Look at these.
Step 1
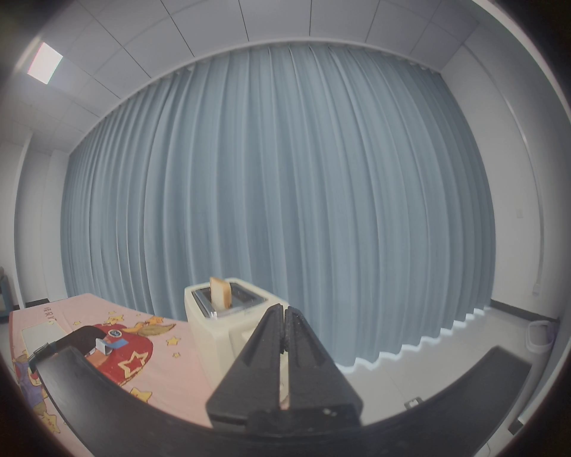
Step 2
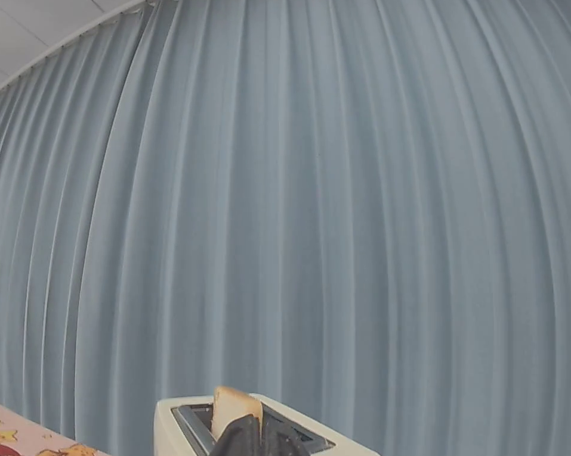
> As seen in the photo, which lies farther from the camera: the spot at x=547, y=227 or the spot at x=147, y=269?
spot at x=147, y=269
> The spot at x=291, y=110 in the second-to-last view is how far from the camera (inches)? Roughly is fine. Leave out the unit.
34
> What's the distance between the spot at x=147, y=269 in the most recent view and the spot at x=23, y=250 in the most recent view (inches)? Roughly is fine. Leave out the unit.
35
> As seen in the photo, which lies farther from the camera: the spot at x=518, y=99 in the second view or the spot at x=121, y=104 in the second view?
spot at x=121, y=104 in the second view
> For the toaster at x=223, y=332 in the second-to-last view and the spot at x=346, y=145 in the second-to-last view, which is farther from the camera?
spot at x=346, y=145 in the second-to-last view
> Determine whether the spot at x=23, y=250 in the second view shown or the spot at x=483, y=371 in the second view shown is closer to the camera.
spot at x=483, y=371 in the second view shown
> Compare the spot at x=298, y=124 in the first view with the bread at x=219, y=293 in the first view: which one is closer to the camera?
bread at x=219, y=293 in the first view
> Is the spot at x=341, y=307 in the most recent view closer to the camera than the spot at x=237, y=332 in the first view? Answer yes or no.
no
